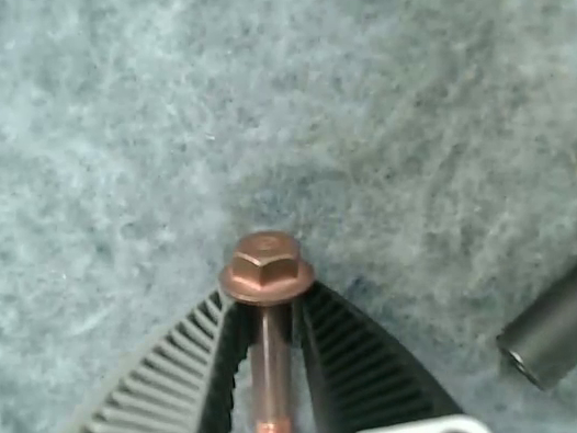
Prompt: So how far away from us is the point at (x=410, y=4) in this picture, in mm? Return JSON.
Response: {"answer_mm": 110}

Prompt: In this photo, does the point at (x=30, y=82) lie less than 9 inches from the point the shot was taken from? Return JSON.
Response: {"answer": true}

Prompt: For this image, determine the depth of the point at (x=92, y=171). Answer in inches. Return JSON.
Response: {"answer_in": 4.7}

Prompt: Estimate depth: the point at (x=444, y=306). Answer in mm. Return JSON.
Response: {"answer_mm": 123}

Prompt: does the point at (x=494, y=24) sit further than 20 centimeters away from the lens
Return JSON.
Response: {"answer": false}

